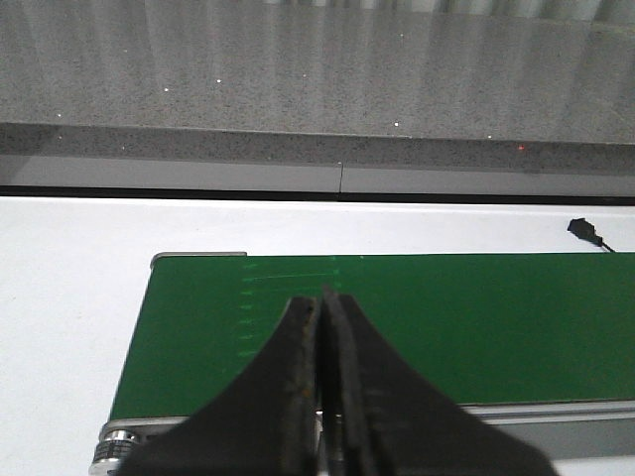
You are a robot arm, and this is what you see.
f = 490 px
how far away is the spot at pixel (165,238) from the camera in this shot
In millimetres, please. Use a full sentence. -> In camera coordinates, the spot at pixel (165,238) has a depth of 542 millimetres.
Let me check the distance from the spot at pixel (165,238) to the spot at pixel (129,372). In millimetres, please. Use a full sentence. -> The direct distance between the spot at pixel (165,238) and the spot at pixel (129,372) works out to 237 millimetres.
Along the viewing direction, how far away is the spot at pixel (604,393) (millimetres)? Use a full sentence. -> The spot at pixel (604,393) appears at a camera distance of 327 millimetres.
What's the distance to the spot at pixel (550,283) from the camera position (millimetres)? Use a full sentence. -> The spot at pixel (550,283) has a depth from the camera of 413 millimetres.
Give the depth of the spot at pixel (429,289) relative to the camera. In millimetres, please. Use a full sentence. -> In this image, the depth of the spot at pixel (429,289) is roughly 400 millimetres.
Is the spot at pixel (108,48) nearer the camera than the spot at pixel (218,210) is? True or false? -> False
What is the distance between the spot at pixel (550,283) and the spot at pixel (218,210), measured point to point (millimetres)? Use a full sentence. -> The estimated distance from the spot at pixel (218,210) to the spot at pixel (550,283) is 368 millimetres.
